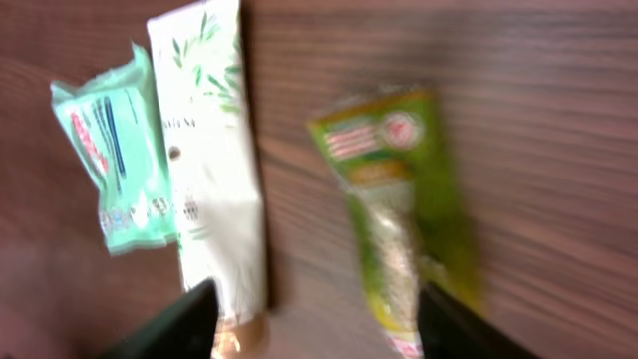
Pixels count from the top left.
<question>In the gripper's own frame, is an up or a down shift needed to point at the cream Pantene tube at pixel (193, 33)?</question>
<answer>You'd move up.</answer>
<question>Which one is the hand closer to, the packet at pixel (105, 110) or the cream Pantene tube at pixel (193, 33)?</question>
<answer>The cream Pantene tube is nearest.</answer>
